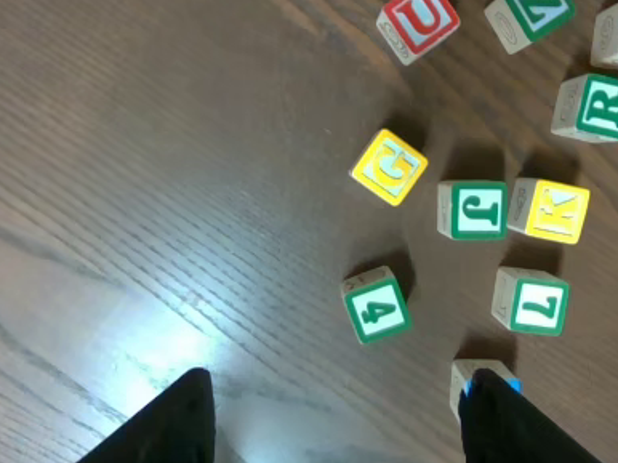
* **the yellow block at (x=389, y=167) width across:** 30 mm
